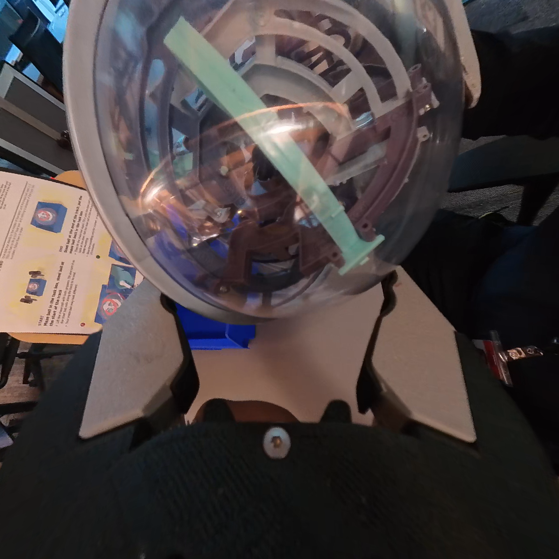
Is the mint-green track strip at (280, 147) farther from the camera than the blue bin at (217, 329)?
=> No.
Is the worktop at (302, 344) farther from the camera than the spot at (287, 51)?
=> Yes.
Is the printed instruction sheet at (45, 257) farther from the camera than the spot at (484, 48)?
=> Yes.
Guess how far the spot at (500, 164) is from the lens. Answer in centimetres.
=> Roughly 40.2 centimetres.
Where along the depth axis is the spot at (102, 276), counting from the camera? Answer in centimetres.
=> Roughly 45.5 centimetres.
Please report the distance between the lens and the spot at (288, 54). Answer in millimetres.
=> Roughly 67 millimetres.
